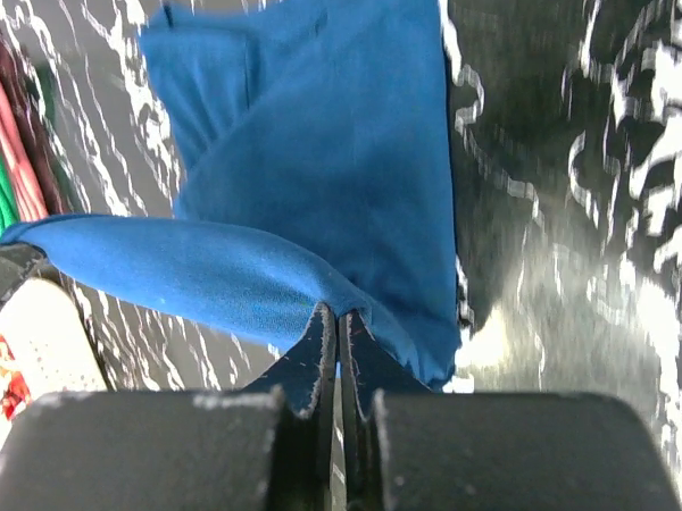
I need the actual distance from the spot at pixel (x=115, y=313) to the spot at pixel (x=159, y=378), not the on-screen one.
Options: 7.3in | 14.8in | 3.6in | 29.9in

3.6in

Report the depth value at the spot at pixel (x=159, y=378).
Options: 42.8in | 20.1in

20.1in

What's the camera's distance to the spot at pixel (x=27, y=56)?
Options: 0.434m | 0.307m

0.434m

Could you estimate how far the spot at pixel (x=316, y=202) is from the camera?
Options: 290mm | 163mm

290mm

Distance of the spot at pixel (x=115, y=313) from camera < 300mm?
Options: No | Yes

No

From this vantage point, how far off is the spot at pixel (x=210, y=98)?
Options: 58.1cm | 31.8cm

31.8cm

